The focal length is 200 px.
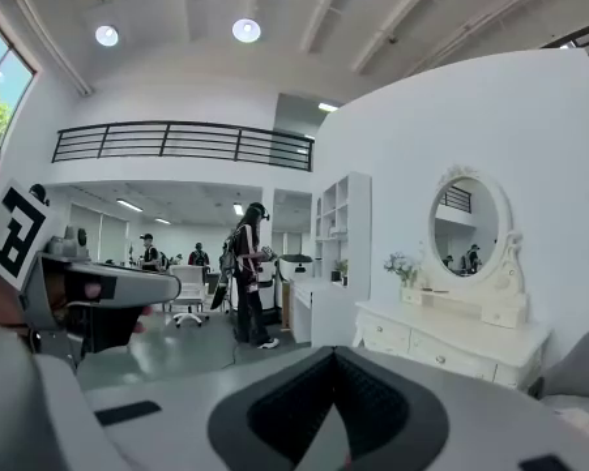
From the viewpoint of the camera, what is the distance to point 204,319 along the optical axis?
9.675ft

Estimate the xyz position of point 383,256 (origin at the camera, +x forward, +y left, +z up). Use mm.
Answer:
(1567, -755, -177)

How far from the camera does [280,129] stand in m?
4.431

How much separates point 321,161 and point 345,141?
979mm

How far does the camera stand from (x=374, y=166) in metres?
1.786

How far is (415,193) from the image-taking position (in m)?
1.225

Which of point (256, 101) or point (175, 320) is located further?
point (256, 101)

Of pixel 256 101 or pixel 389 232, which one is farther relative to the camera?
pixel 256 101

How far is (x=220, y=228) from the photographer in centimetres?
598.7

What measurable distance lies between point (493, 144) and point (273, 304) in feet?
10.368

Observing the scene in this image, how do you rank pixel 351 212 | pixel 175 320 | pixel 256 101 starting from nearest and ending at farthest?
pixel 351 212 → pixel 175 320 → pixel 256 101

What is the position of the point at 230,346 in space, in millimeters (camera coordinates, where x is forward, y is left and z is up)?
(2034, 755, -1220)

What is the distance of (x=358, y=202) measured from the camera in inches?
71.47

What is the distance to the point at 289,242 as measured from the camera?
20.267 ft

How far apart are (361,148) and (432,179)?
119.2 cm

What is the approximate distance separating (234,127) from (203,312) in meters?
3.636

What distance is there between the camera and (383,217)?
1604mm

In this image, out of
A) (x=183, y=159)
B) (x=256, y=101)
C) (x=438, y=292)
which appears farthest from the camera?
(x=256, y=101)

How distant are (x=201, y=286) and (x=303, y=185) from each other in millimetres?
2570

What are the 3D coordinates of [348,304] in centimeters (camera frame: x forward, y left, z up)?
(170.6, -48.1, -64.2)

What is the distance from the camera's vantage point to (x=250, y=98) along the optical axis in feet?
13.641

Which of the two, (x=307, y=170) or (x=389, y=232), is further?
(x=307, y=170)

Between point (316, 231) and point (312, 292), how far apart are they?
1198 millimetres
